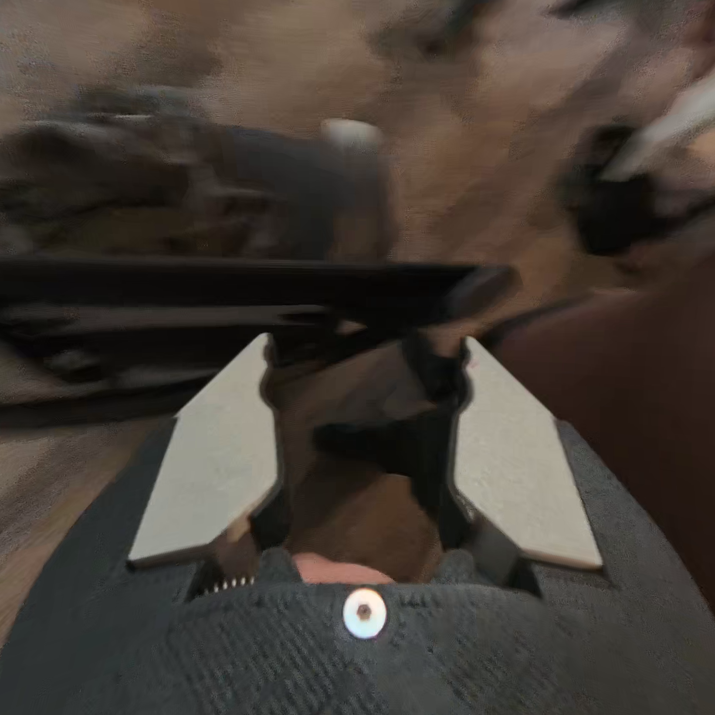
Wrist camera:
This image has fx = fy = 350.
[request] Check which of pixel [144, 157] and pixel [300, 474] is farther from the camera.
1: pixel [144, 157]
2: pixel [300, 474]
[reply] 2
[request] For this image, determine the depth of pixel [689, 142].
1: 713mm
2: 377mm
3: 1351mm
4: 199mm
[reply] 4
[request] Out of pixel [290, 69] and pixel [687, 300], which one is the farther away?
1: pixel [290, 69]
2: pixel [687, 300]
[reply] 1
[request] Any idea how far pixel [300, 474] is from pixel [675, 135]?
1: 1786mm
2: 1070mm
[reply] 2
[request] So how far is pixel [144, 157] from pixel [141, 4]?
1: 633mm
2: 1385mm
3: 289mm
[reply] 2
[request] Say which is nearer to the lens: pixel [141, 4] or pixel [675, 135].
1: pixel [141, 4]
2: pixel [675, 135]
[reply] 2
